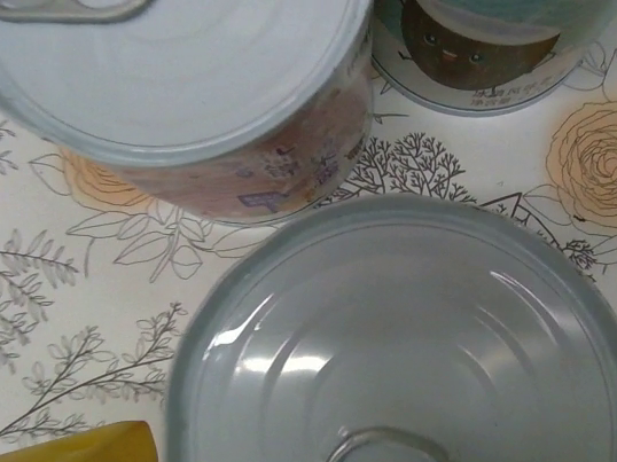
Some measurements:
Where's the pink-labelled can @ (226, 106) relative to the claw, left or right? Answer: That's left.
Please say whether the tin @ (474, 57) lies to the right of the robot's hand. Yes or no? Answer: yes
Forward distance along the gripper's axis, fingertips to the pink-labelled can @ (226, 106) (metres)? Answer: About 0.008 metres, forward only.
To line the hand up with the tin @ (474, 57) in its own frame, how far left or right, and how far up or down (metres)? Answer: The sideways and vertical offset from the gripper's axis to the tin @ (474, 57) is 0.024 metres to the right and 0.072 metres up.
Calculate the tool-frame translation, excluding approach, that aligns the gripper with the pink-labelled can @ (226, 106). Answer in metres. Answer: It's 0.024 metres to the left and 0.065 metres up in the gripper's frame.
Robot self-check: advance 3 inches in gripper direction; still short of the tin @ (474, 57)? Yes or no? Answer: no
